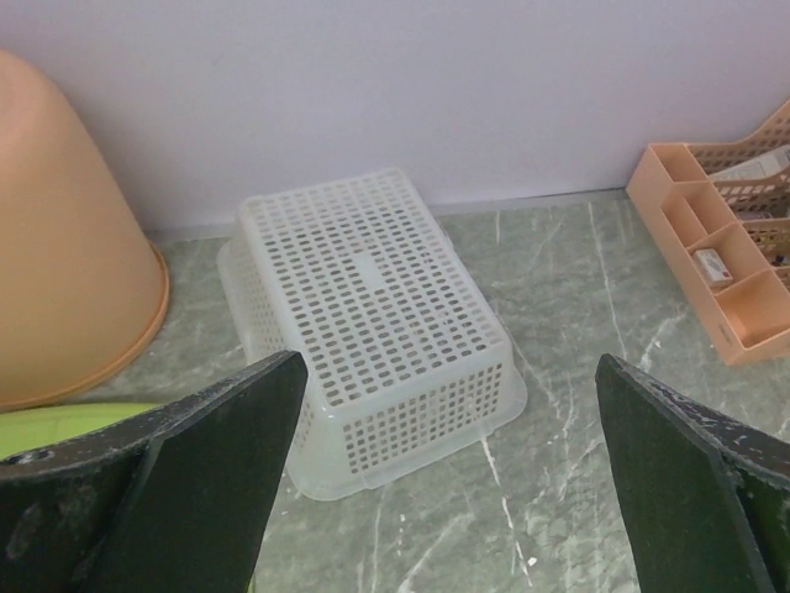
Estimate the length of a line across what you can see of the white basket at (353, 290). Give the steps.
Actual span ≈ 32.4 cm
Edges: (318, 185), (421, 466)
Apparent span = √((421 − 318)² + (466 − 185)²) = 299 px
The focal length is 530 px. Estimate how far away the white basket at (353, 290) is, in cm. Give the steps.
Distance = focal length × actual span / apparent span = 530 × 32.4 / 299 = 57.4 cm
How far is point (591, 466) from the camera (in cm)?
56.7
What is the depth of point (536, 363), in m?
0.630
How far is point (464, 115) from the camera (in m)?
0.654
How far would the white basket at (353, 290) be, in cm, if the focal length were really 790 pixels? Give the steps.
Distance = focal length × actual span / apparent span = 790 × 32.4 / 299 = 85.6 cm
